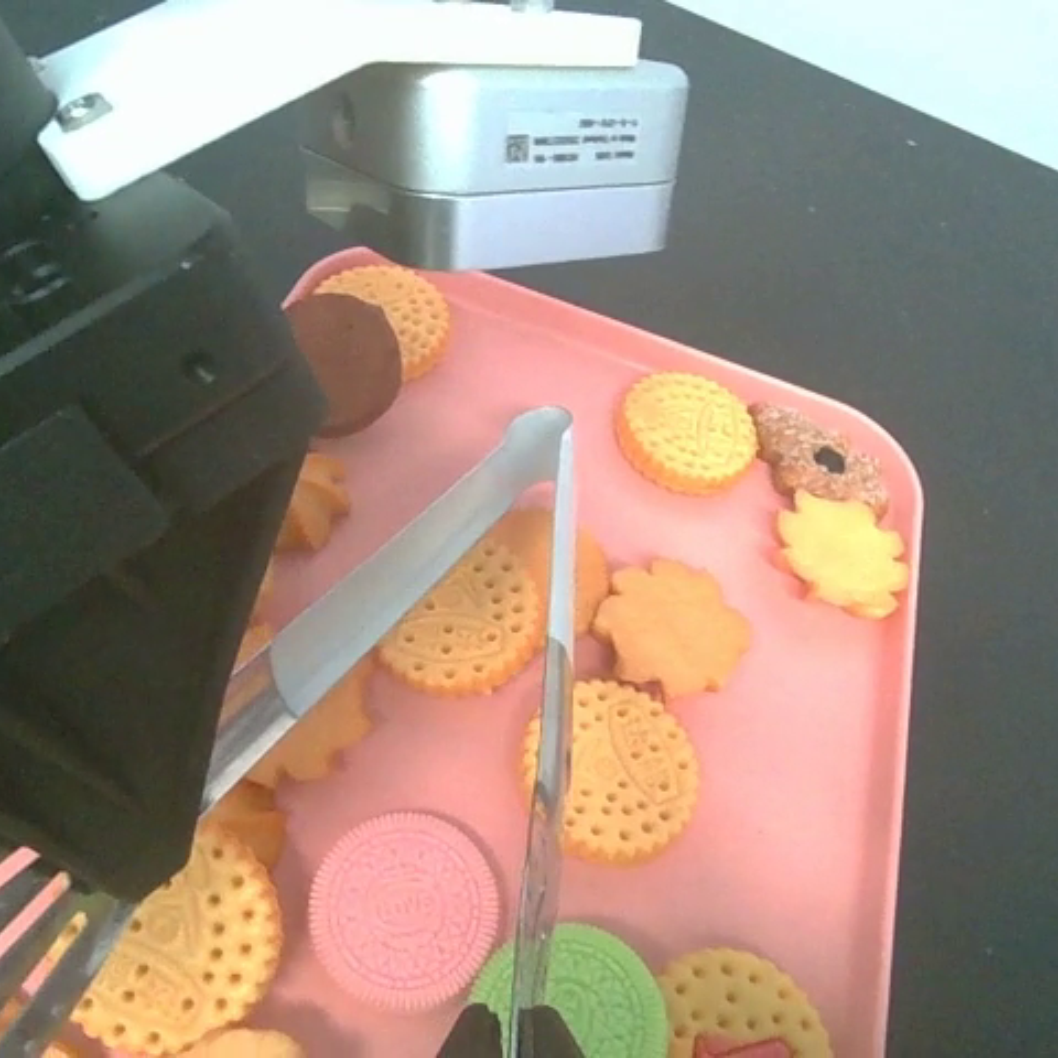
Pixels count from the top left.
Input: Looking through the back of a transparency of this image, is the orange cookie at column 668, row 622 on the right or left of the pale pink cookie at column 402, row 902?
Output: left
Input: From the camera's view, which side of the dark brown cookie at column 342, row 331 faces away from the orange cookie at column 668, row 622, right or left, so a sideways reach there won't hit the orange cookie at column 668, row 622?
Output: left
